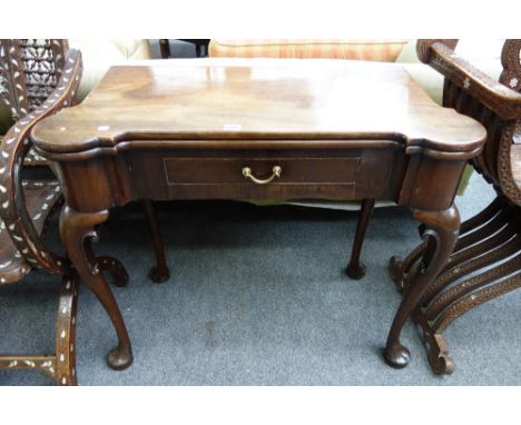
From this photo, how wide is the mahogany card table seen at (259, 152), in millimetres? 858 mm
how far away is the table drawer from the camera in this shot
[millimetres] 1007 mm
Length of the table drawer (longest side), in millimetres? 371 mm
